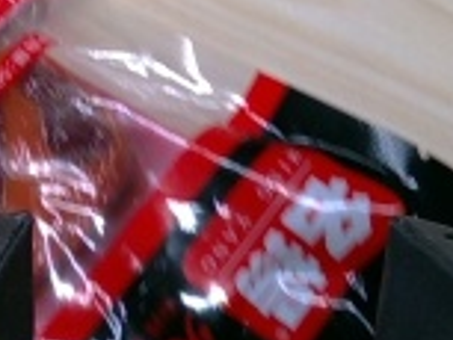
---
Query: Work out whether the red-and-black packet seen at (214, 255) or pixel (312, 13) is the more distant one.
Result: Pixel (312, 13).
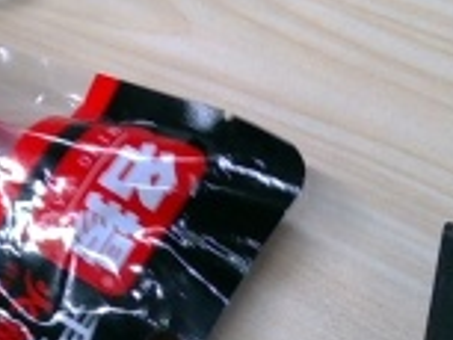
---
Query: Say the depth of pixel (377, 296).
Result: 16.1 centimeters.
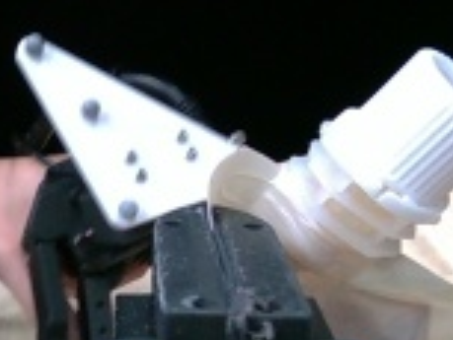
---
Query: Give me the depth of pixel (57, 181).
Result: 25.3 centimeters.
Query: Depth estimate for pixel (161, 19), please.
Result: 92.6 centimeters.
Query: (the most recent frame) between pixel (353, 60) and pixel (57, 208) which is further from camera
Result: Pixel (353, 60).
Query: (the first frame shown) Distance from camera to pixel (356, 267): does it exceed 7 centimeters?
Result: Yes.
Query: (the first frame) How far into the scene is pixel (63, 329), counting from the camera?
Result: 12.9 centimeters.
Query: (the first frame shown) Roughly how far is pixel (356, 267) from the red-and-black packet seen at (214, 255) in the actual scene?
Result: 2.9 centimeters.
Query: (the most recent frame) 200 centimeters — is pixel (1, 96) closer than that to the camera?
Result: Yes.
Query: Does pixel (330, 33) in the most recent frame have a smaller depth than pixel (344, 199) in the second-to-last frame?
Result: No.
